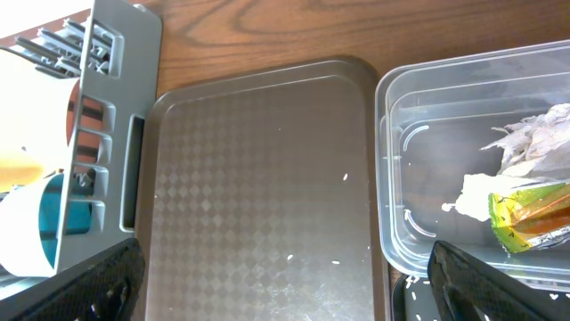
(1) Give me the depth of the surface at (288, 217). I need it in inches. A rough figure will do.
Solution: 12
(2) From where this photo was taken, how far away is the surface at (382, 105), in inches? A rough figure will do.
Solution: 7
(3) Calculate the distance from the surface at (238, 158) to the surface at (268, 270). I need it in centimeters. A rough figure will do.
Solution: 13
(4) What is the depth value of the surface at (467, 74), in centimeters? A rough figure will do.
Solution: 19
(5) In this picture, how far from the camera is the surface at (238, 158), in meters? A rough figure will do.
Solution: 0.34
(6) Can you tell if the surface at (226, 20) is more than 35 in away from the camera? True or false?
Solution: False
